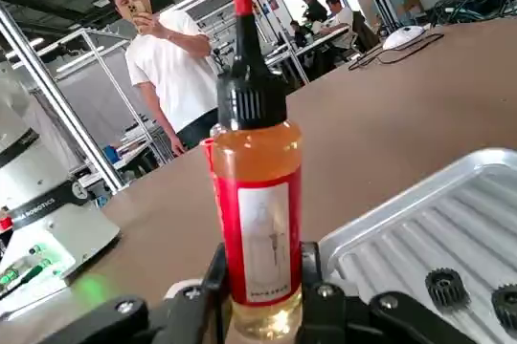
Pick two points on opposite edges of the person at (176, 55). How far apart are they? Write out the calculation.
Real size ~ 49.4 cm
Opposite edges: (128, 70), (211, 46)
Apparent size = sqrt((211 - 128)**2 + (70 - 46)**2) = 86 px
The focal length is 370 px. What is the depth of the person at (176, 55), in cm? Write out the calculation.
Depth = focal length * real size / apparent size = 370 * 49.4 / 86 = 212.5 cm
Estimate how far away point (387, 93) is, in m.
0.731
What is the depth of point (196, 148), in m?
1.294
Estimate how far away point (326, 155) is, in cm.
57.6
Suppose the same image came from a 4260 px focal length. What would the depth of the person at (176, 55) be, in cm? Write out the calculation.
Depth = focal length * real size / apparent size = 4260 * 49.4 / 86 = 2447.0 cm
